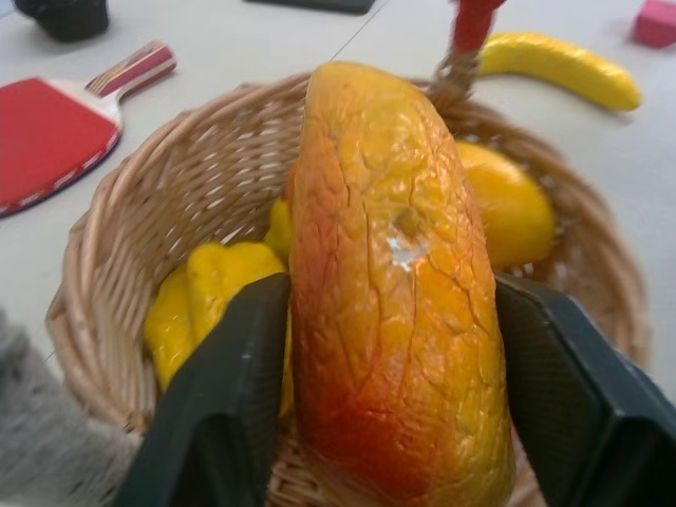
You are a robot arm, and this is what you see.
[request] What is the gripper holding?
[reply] The gripper is holding an oblong, orange-yellow object with a cracked surface, like a fake bread loaf.
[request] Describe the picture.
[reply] A gripper holds an oblong orange-yellow object over a wicker basket with yellow items in it, on a light surface with other objects around it.
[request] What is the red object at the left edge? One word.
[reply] Paddle
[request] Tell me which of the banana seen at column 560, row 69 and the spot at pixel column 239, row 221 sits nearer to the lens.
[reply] the spot at pixel column 239, row 221
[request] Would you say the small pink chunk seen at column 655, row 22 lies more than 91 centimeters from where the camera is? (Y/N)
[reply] N
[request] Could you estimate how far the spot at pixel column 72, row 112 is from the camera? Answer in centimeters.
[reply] around 33.7 centimeters
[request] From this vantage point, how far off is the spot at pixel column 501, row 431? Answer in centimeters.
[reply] around 7.3 centimeters
